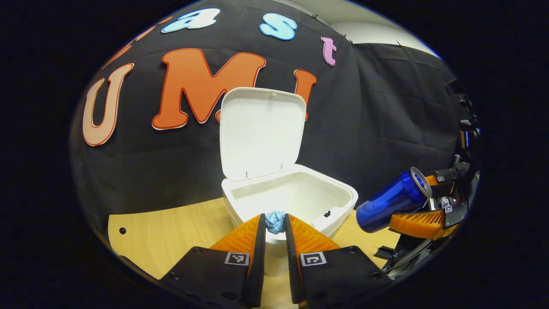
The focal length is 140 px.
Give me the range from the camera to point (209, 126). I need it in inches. 15.9
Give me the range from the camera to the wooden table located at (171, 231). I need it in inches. 12.7
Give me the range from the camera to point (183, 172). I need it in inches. 16.0
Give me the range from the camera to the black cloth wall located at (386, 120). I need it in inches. 24.6
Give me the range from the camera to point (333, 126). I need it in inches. 29.9
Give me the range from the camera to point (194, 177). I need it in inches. 17.5
